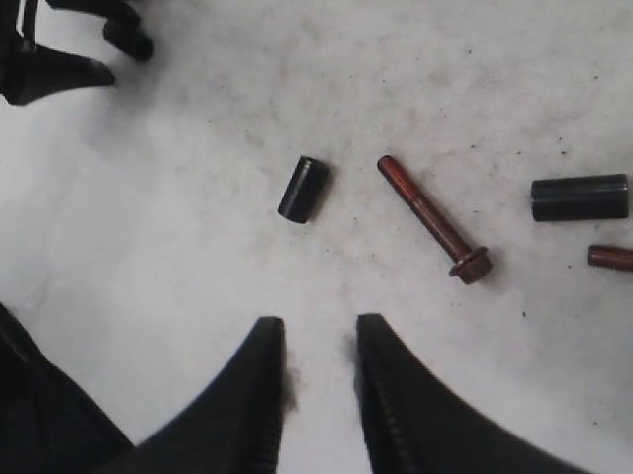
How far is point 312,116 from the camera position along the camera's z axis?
274mm

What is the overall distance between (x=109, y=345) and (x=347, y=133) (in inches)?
9.66

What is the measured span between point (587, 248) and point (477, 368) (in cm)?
7.5

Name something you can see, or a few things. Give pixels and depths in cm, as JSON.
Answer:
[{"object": "bolt", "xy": [433, 219], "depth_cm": 23.0}]

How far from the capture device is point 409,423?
2.82 inches

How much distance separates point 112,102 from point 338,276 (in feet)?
0.722

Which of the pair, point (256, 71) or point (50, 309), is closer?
point (256, 71)

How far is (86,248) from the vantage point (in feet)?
1.235

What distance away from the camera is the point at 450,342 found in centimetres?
23.7

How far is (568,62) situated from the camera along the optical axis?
0.210 metres

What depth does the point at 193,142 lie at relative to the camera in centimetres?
32.0

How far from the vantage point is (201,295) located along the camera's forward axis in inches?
12.54

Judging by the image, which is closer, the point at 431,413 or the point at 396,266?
the point at 431,413

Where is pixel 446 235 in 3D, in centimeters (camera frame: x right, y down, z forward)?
(6.1, 0.9, 22.7)

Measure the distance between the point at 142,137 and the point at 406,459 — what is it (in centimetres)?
32.1

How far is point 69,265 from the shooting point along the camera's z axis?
0.387 m

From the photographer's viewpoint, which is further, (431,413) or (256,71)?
(256,71)

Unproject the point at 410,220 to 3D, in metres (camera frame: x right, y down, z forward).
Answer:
(0.048, 0.003, 0.247)
